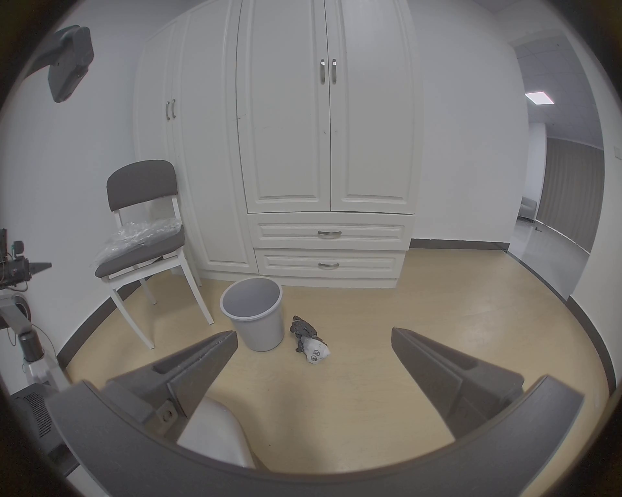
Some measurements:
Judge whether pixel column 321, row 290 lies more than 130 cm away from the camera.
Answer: No.
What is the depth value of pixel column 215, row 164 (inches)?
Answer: In camera coordinates, pixel column 215, row 164 has a depth of 26.7 in.
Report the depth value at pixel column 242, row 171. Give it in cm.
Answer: From the viewpoint of this photo, pixel column 242, row 171 is 68.9 cm away.
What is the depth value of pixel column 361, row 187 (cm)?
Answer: Pixel column 361, row 187 lies at roughly 67.7 cm from the camera.
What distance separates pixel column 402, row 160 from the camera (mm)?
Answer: From the viewpoint of this photo, pixel column 402, row 160 is 601 mm away.
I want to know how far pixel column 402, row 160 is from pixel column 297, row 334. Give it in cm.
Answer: Between pixel column 402, row 160 and pixel column 297, row 334, the distance is 82.8 cm.
